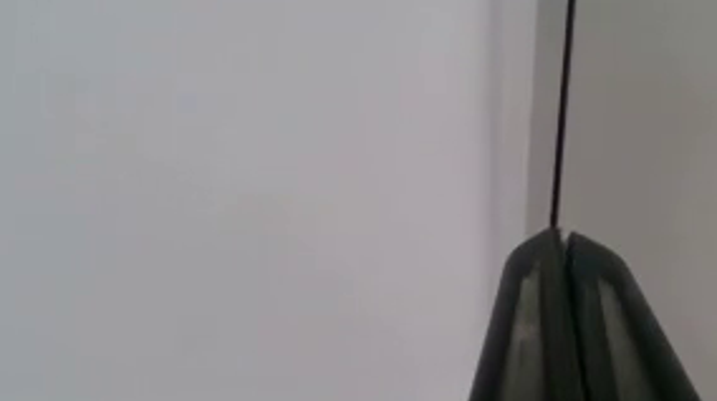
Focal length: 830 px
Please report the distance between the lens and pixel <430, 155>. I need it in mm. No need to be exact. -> About 599 mm from the camera.
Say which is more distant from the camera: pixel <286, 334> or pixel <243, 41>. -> Pixel <286, 334> lies farther out.
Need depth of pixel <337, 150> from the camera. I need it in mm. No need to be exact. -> Estimated at 606 mm.
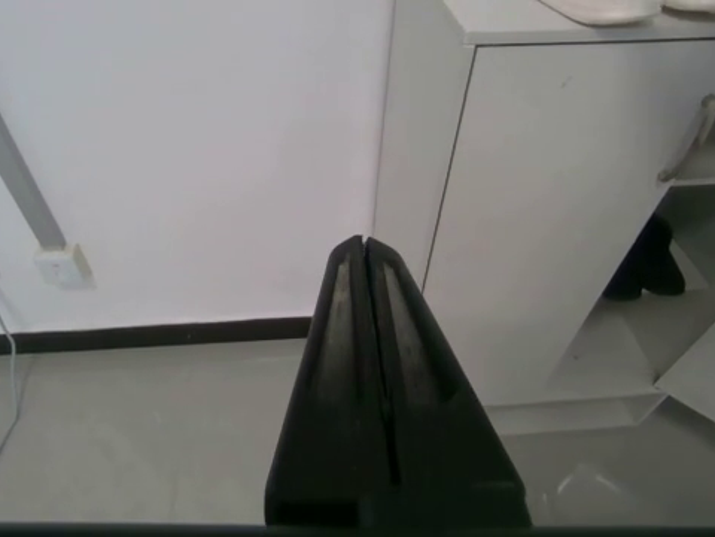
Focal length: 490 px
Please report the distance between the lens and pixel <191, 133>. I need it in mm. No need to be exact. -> About 663 mm from the camera.
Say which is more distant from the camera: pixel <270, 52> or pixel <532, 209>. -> Pixel <270, 52> lies farther out.
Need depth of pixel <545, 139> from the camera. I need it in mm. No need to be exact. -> Estimated at 437 mm.
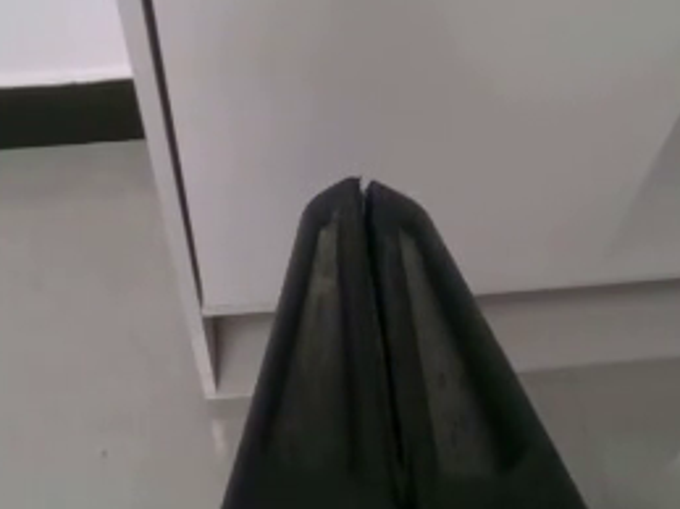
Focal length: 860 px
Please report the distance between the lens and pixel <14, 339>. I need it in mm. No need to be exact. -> About 610 mm from the camera.
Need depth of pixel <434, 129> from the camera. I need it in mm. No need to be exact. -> Estimated at 387 mm.
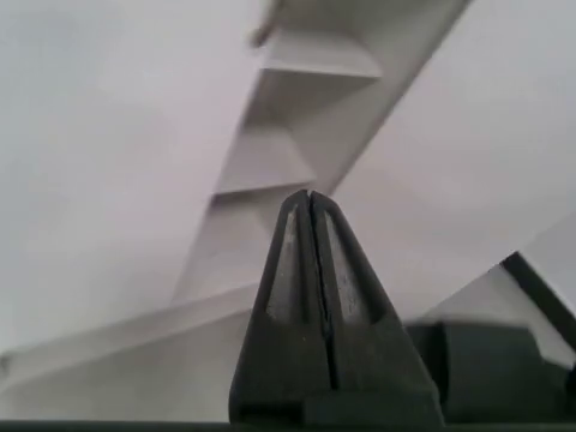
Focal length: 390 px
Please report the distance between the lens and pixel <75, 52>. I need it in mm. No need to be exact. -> About 219 mm from the camera.
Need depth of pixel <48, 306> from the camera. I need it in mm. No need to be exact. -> Estimated at 348 mm.
